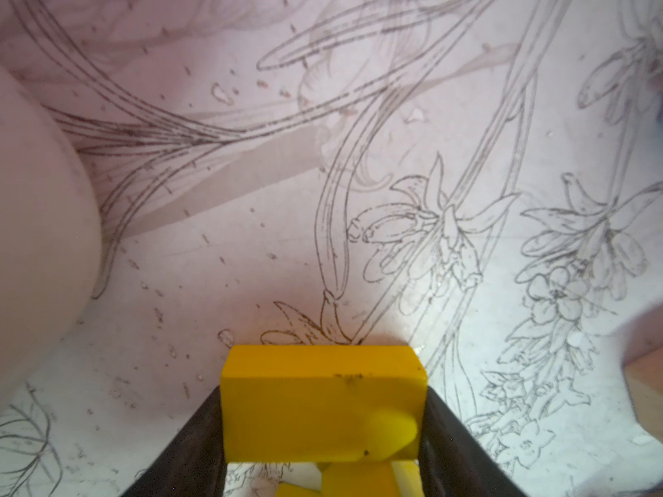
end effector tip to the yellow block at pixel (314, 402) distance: 0.016 meters
